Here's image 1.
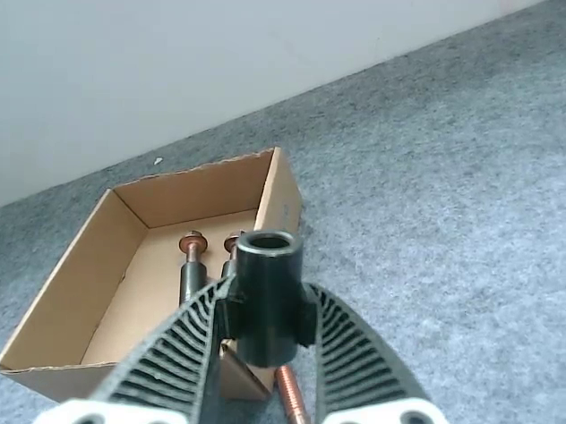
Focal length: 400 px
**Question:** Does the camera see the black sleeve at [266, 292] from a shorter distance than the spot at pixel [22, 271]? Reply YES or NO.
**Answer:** YES.

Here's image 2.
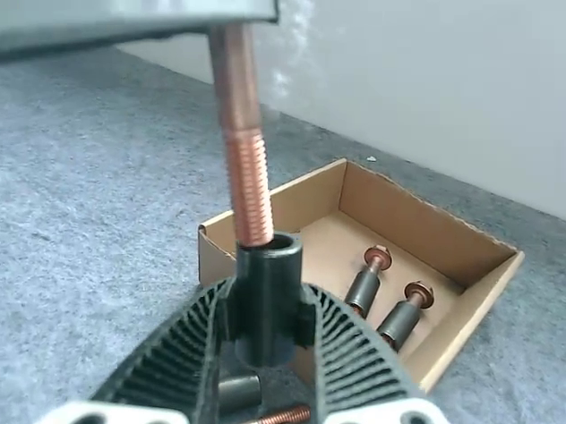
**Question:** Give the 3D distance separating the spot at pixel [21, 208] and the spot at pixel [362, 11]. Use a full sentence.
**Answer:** The vector from the spot at pixel [21, 208] to the spot at pixel [362, 11] has a length of 14.7 inches.

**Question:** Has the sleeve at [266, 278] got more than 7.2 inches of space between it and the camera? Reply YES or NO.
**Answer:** NO.

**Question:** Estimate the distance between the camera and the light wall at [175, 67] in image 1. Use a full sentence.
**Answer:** The distance from the camera to the light wall at [175, 67] in image 1 is 16.7 inches.

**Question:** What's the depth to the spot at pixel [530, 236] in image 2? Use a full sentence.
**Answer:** The camera sees the spot at pixel [530, 236] in image 2 at a depth of 14.9 inches.

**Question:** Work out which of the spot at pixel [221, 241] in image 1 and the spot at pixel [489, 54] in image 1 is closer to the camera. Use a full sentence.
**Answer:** Out of the spot at pixel [221, 241] in image 1 and the spot at pixel [489, 54] in image 1, closest to the camera is the spot at pixel [221, 241] in image 1.

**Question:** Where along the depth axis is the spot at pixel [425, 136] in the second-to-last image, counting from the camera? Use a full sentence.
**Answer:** Relative to the camera, the spot at pixel [425, 136] in the second-to-last image sits at a depth of 12.5 inches.

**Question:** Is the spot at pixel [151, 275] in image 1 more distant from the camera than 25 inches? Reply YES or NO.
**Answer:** NO.

